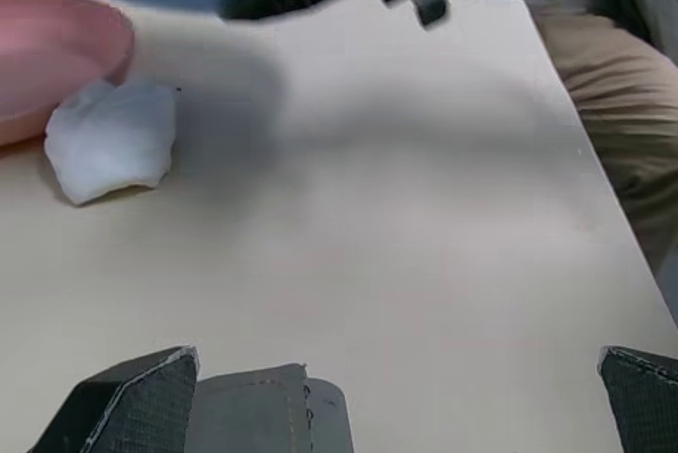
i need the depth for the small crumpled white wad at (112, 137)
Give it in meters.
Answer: Close to 0.307 m.
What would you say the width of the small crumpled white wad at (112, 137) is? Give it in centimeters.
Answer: Roughly 6.8 cm.
